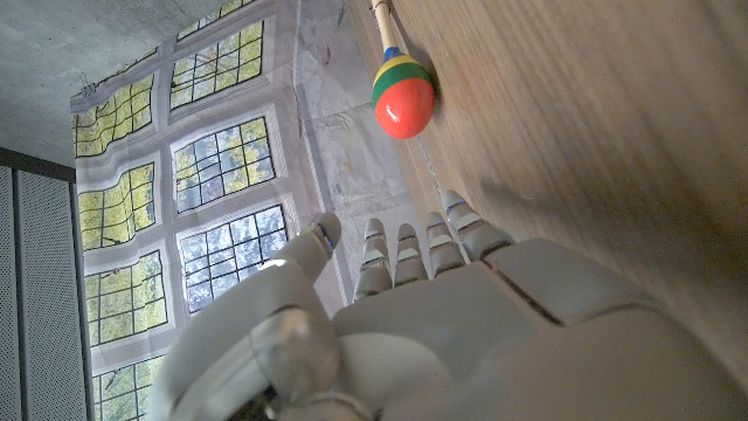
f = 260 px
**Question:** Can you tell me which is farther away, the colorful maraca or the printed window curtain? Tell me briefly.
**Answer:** Farther: the printed window curtain

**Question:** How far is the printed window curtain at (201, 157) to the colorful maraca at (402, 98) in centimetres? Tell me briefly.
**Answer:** Roughly 65.5cm in a straight line.

